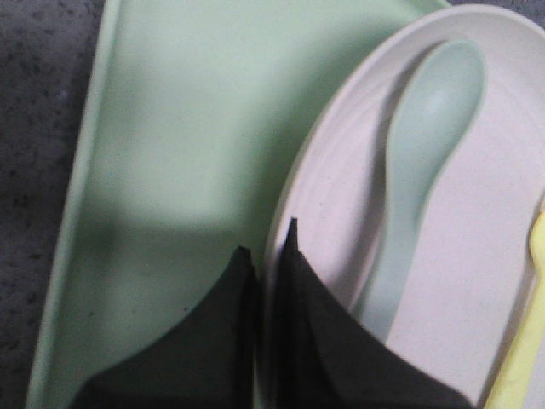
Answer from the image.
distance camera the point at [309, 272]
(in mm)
about 101 mm
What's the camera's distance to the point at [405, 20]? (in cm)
about 21 cm
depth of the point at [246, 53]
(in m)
about 0.15 m
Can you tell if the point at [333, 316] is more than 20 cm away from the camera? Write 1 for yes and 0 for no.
0
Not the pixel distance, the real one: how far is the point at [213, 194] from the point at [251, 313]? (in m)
about 0.04 m
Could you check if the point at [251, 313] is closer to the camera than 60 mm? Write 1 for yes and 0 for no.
0
